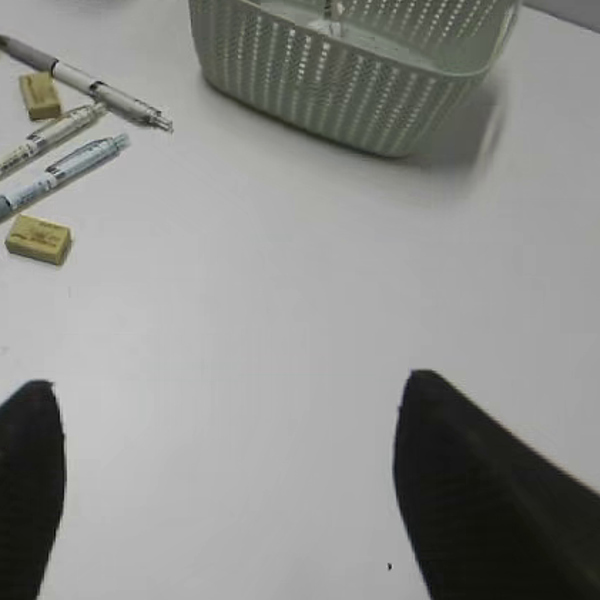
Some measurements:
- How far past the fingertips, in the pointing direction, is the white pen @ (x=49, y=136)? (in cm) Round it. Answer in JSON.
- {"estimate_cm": 36}
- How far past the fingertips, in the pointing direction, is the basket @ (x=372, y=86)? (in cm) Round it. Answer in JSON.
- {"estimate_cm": 34}
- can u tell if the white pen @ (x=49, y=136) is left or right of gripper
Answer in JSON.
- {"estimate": "left"}
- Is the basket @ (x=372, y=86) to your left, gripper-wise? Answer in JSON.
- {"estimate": false}
